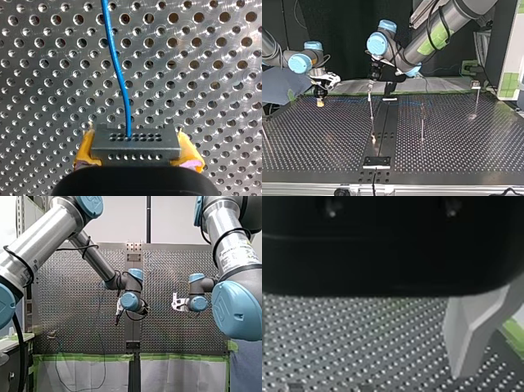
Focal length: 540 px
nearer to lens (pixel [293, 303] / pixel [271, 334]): pixel [271, 334]
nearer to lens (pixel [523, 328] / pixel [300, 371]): pixel [300, 371]
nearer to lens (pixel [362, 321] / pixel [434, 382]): pixel [434, 382]
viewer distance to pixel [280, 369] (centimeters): 51.4
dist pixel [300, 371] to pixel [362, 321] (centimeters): 16.7
